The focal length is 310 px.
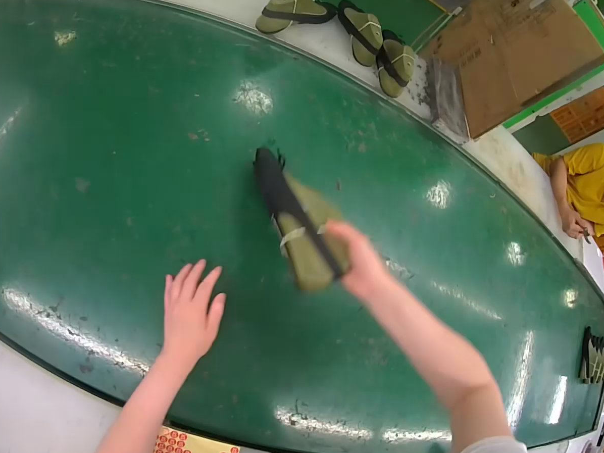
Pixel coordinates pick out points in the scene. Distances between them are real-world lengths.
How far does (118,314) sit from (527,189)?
122.5 cm

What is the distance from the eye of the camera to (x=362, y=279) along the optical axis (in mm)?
415

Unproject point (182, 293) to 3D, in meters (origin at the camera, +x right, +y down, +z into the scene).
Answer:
(-0.175, 0.099, 0.426)

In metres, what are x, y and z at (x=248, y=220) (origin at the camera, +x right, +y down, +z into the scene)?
(-0.094, -0.011, 0.544)

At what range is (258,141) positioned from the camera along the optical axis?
592 mm

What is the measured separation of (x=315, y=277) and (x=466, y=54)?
916 millimetres

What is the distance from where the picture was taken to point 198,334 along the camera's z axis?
402 mm

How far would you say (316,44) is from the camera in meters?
0.674

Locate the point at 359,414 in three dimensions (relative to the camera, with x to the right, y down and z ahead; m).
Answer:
(0.121, 0.365, 0.520)

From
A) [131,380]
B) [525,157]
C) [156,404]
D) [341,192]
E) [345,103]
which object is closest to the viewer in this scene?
[156,404]

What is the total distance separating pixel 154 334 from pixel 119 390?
0.120m

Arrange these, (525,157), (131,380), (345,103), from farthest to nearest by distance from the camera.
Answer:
(525,157) > (345,103) > (131,380)

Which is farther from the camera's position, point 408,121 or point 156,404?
point 408,121

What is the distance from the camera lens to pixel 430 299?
0.654m

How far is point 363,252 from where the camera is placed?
42.2 centimetres

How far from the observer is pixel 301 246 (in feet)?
1.426

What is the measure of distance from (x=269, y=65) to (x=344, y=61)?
185mm

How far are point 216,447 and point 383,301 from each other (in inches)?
13.24

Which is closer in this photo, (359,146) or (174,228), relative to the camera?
(174,228)

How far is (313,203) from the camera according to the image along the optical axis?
452 mm

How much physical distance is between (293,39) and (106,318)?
0.737 meters

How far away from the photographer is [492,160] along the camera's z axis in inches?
32.34

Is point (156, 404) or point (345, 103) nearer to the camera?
point (156, 404)
